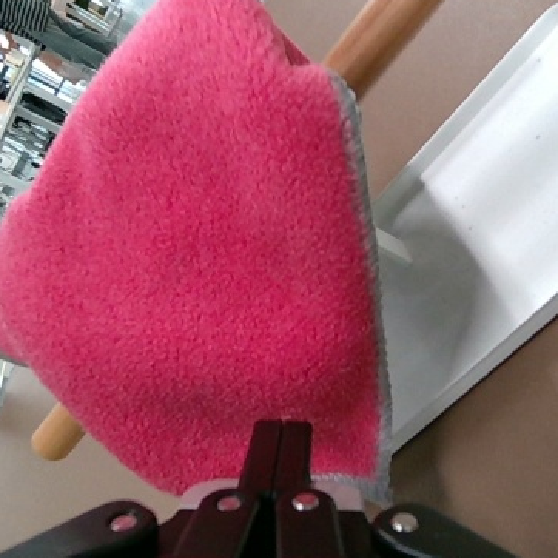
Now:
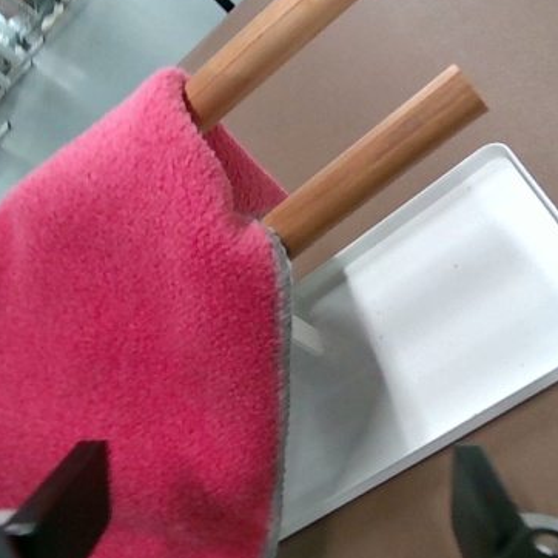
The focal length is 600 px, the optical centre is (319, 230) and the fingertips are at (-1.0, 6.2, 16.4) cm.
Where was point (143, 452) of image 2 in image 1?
[236, 337]
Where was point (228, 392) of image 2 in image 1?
[311, 247]
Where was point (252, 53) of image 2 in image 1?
out of view
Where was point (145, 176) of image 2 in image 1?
[191, 35]
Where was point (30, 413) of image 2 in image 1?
[120, 317]
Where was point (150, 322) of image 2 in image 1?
[221, 200]
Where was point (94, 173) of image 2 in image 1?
[144, 54]
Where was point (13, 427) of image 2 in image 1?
[106, 333]
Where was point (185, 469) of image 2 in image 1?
[281, 347]
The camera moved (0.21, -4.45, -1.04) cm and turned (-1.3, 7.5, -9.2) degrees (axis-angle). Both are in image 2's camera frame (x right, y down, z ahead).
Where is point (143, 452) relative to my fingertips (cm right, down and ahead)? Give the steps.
Same point in image 1: (236, 337)
Lens distortion: small
Corrected for the turn = (236, 337) rotated by (1.3, -7.5, 9.2) degrees = (139, 305)
Shift in y = 305 - 452 = -147 px
Pixels from centre = 305 - 230 = 75 px
Depth = (focal length × move down - pixels from centre × move ahead) / shift = (600 × (-4.45) - 75 × (-1.04)) / (-147) = (-2670 - (-78)) / (-147) = -2592 / (-147) = 17.6 cm
Right of the camera = (x - centre x) × depth / focal length = (143 - 319) × 17.6 / 600 = -5.2 cm
Down from the camera = (y - centre y) × depth / focal length = (452 - 230) × 17.6 / 600 = 6.5 cm
From the fingertips = (right, down, depth) - fingertips = (-5.2, 6.5, 17.6) - (-1.0, 6.2, 16.4) = (-4.2, 0.3, 1.2) cm
Is that point where the fingertips would close? maybe
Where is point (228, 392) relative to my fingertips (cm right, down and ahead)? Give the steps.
Same point in image 1: (311, 247)
Lens distortion: small
Corrected for the turn = (311, 247) rotated by (1.3, -7.5, 9.2) degrees = (231, 226)
Shift in y = 226 - 392 = -166 px
Pixels from centre = 226 - 230 = -4 px
Depth = (focal length × move down - pixels from centre × move ahead) / shift = (600 × (-4.45) - (-4) × (-1.04)) / (-166) = (-2670 - 4.16) / (-166) = -2674.16 / (-166) = 16.1 cm
Right of the camera = (x - centre x) × depth / focal length = (228 - 319) × 16.1 / 600 = -2.4 cm
Down from the camera = (y - centre y) × depth / focal length = (392 - 230) × 16.1 / 600 = 4.3 cm
From the fingertips = (right, down, depth) - fingertips = (-2.4, 4.3, 16.1) - (-1.0, 6.2, 16.4) = (-1.4, -1.9, -0.3) cm
Is that point where the fingertips would close? no
